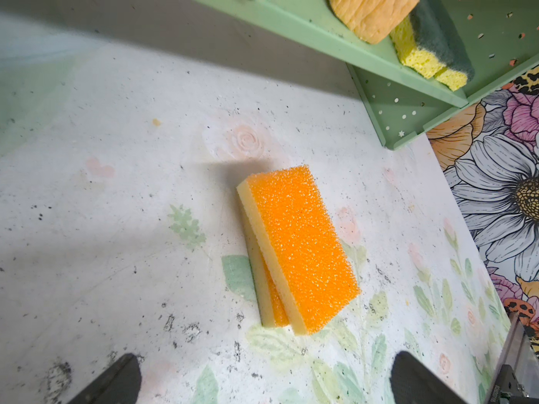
Sweeping across the image from its left edge, which of the top-tier green sponge seen at (429, 45) or the orange-topped sponge seen at (311, 272) would the gripper draw level with first? the orange-topped sponge
If someone named the wrong side of the orange-topped sponge seen at (311, 272) for the top-tier green sponge seen at (429, 45) from the camera's view, which side would a correction say: right or left? right
